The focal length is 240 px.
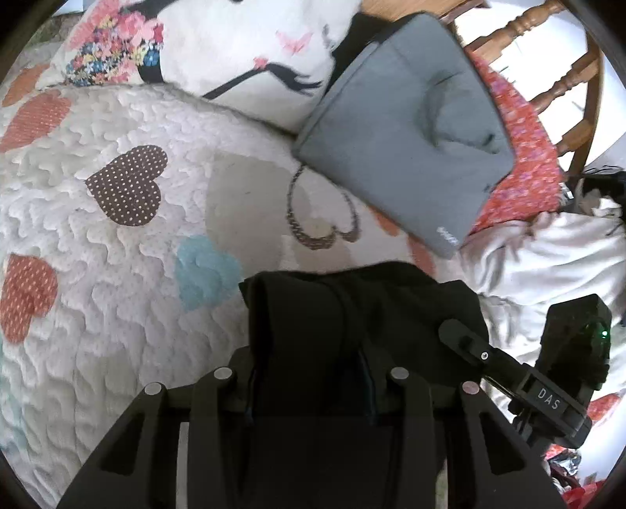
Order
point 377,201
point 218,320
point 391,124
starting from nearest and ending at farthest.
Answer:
point 218,320
point 391,124
point 377,201

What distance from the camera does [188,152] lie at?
180 mm

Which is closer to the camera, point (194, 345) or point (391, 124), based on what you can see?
point (194, 345)

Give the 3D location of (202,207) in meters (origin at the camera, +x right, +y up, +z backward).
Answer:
(-0.088, 0.045, -0.175)

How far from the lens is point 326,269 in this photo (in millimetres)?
229

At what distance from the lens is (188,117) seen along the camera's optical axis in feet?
0.62

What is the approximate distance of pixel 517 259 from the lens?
1.412 ft

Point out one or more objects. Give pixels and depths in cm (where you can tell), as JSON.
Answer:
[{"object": "pillow", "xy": [235, 51]}, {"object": "heart-patterned quilt", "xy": [117, 243], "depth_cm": 12.4}, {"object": "grey laptop sleeve", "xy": [407, 129], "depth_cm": 25.8}]

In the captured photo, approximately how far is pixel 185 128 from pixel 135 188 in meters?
0.09

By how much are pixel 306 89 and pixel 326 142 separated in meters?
0.07

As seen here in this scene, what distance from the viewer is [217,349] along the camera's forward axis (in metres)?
0.14

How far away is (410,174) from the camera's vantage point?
301 mm

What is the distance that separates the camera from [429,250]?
40.3 centimetres

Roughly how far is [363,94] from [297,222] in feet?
0.56

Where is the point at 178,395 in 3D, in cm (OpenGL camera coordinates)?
(-5.1, -5.1, -7.2)

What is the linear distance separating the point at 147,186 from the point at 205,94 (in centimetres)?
12.1

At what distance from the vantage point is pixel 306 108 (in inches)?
9.06

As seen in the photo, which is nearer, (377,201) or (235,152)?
(235,152)
